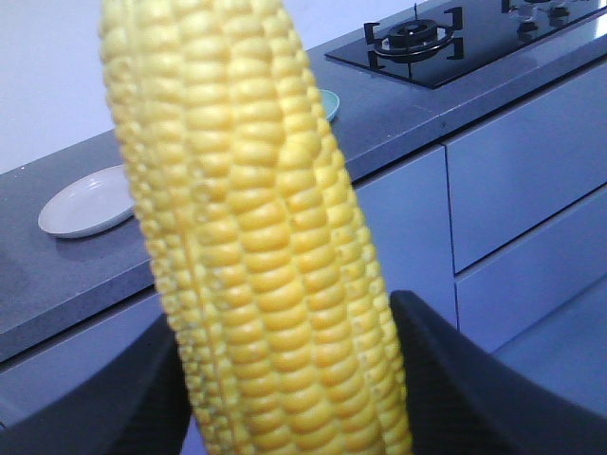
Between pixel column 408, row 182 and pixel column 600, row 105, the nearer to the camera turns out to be pixel column 408, row 182.
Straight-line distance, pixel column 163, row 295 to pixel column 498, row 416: 2.5 inches.
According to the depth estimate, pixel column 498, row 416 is 2.6 inches from the camera.
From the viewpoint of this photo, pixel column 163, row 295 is 3.8 inches away.
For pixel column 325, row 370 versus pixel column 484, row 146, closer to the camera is pixel column 325, row 370.
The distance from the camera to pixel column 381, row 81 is 39.3 inches.
